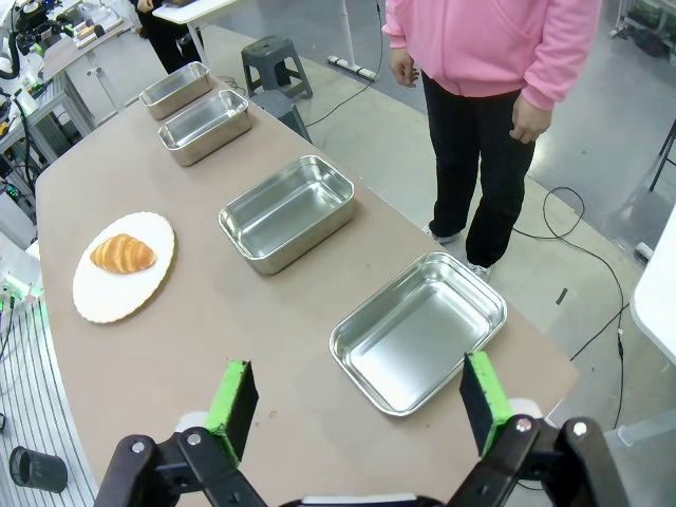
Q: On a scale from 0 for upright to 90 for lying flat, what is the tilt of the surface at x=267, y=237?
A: 90°
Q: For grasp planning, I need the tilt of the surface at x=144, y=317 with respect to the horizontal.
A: 0°
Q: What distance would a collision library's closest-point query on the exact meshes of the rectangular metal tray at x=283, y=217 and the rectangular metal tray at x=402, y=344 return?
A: 13 cm
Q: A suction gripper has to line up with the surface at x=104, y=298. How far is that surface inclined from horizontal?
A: 7°
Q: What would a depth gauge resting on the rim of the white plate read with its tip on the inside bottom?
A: 1 cm
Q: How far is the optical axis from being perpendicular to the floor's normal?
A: 55°
